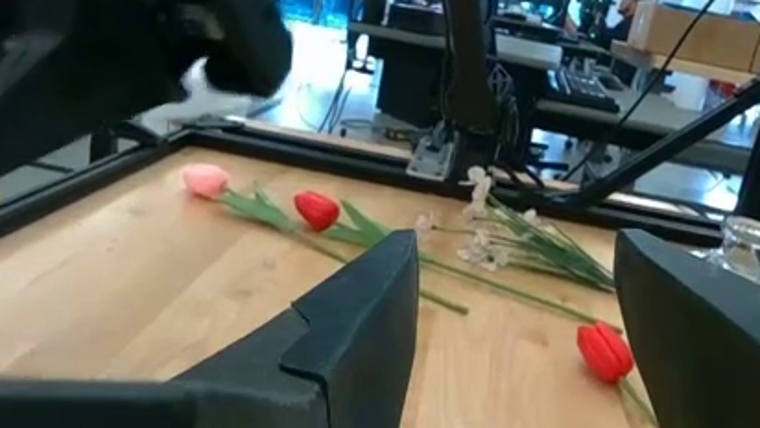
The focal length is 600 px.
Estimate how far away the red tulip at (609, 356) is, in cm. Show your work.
Physical span ≈ 4.7 cm
Edge pixels: (580, 327), (627, 374)
Apparent span = √((627 − 580)² + (374 − 327)²) = 66 px
Depth = focal length × physical span / apparent span = 600 × 4.7 / 66 = 42.7 cm
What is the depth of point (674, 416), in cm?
8.4
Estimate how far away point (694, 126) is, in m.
0.742
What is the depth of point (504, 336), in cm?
47.7
